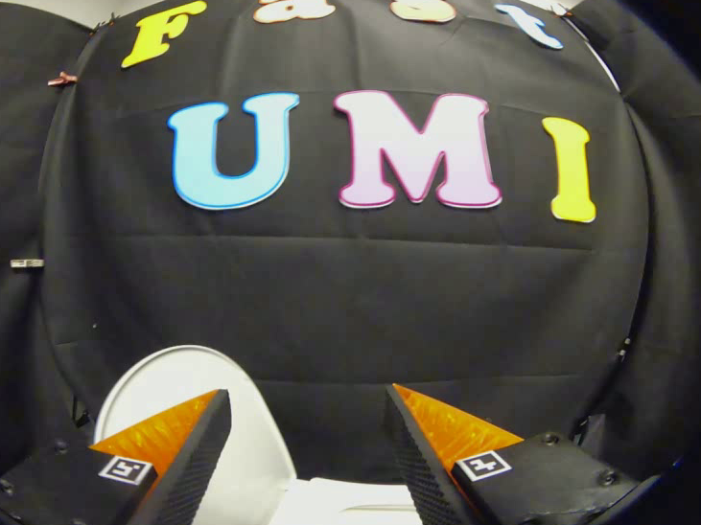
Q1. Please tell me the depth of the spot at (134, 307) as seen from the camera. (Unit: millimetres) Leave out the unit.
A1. 745

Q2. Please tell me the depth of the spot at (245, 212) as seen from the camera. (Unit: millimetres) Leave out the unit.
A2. 690

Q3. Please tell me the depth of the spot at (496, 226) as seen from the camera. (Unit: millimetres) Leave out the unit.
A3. 665

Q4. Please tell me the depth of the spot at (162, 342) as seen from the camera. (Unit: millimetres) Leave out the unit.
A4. 754

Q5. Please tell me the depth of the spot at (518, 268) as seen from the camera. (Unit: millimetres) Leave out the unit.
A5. 674

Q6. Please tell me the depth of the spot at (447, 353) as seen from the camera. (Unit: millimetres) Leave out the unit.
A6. 709

